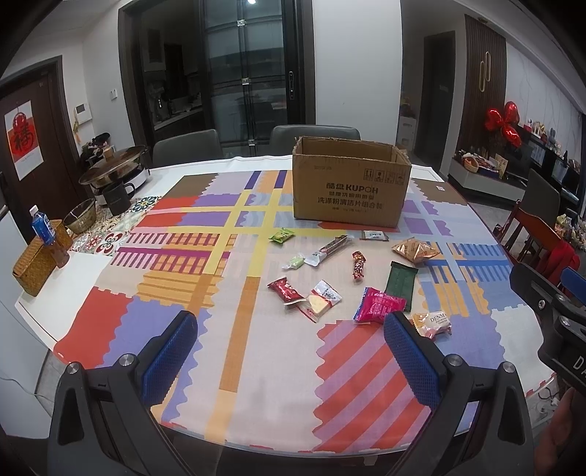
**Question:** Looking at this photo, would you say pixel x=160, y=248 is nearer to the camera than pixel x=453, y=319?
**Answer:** No

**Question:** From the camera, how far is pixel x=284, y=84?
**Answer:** 130.8 cm

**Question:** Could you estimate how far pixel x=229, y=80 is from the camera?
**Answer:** 128.6 cm

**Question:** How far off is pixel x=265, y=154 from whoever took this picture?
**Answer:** 170.9 cm

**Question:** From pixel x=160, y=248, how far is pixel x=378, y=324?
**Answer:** 46.9 cm

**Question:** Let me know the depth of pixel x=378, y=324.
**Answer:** 30.3 cm

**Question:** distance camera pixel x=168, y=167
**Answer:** 88.9 cm

